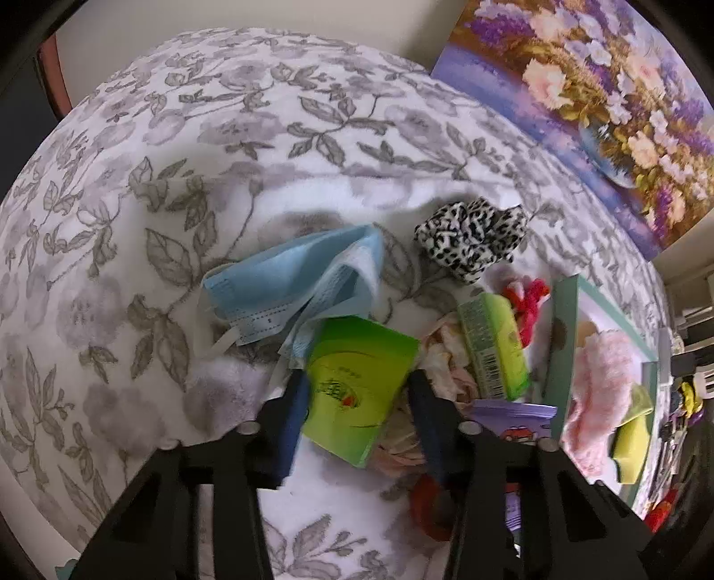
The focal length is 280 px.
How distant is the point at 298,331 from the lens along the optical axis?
125mm

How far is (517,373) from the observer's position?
13.7 centimetres

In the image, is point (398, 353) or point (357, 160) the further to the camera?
point (357, 160)

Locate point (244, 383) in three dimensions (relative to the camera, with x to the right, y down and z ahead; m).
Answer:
(-0.060, 0.042, 0.137)

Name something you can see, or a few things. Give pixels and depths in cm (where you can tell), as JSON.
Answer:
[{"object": "blue face mask", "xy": [294, 285], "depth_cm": 12.8}, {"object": "floral blanket", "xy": [178, 178], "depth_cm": 14.7}, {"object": "green tissue pack", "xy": [357, 392], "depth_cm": 11.4}, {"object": "flower painting", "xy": [602, 98]}]

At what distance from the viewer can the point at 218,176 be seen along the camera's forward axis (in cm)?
15.3

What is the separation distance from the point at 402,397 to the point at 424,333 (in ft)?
0.169

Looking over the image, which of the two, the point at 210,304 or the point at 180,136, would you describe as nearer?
the point at 210,304

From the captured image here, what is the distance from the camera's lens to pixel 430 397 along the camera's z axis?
97 millimetres

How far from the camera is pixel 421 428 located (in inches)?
3.65

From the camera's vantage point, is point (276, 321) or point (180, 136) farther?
point (180, 136)

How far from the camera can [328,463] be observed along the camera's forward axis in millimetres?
134

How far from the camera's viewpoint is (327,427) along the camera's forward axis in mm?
115

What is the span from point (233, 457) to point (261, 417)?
2.3 centimetres

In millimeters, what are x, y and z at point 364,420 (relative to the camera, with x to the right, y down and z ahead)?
(4, 49, 111)

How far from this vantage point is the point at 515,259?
0.206m

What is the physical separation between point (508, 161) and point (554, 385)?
0.248m

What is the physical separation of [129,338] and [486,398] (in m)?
0.216
